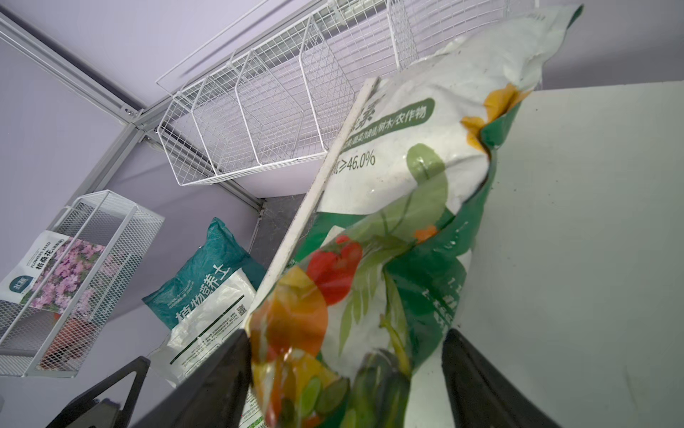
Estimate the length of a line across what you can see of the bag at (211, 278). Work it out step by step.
Physical span: about 20.4 cm
Opposite edges: (167, 326), (241, 247)
Span in pixels = sqrt((241 - 167)^2 + (326 - 247)^2) = 108 px
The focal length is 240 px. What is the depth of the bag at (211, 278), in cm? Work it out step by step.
Depth = focal length * physical span / span in pixels = 240 * 20.4 / 108 = 45.3 cm
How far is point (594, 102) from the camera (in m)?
0.129
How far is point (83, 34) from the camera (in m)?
0.427
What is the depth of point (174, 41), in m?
0.383
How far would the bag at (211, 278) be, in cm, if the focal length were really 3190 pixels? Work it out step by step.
Depth = focal length * physical span / span in pixels = 3190 * 20.4 / 108 = 602.6 cm
